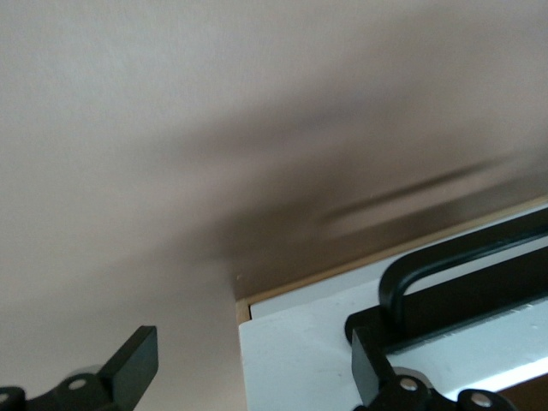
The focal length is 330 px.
How far apart are the jaw tips and the handle? [cm]
The handle lies roughly 9.5 cm from the fingertips.
